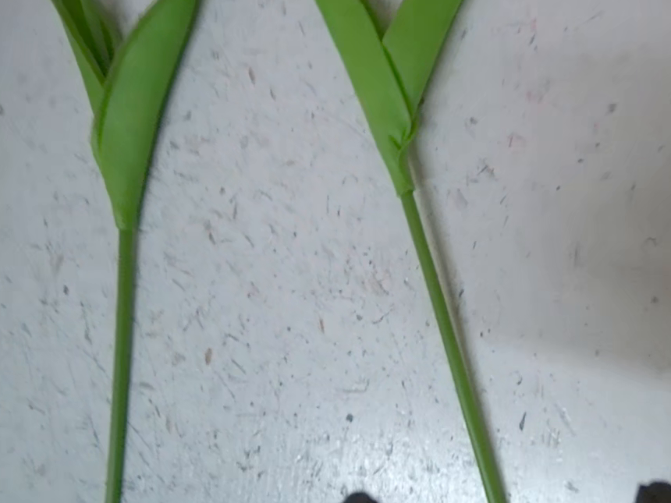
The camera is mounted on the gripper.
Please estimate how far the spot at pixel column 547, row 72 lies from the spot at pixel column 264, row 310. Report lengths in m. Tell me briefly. 0.14 m or so.
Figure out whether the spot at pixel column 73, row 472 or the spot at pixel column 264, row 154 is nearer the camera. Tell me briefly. the spot at pixel column 264, row 154
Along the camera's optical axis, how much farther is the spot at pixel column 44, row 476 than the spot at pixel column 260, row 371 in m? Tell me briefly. Around 0.07 m, I think.
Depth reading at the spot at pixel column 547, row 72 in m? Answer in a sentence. I'd say 0.17 m.
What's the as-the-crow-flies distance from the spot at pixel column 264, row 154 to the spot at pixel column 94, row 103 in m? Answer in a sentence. The distance is about 0.09 m.
